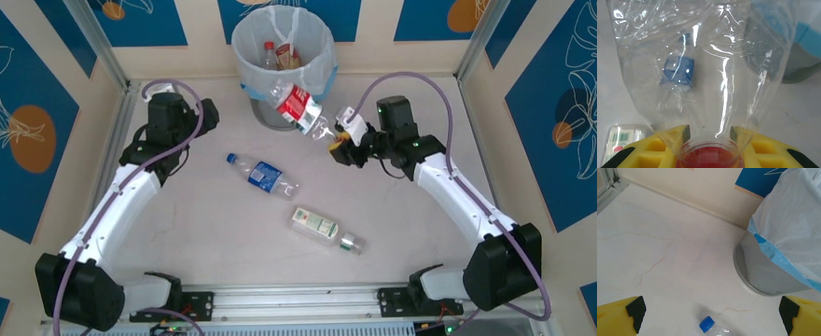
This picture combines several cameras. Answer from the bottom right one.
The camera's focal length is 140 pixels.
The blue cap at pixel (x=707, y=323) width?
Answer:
3.0cm
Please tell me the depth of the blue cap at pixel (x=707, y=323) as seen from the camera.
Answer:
28.0cm
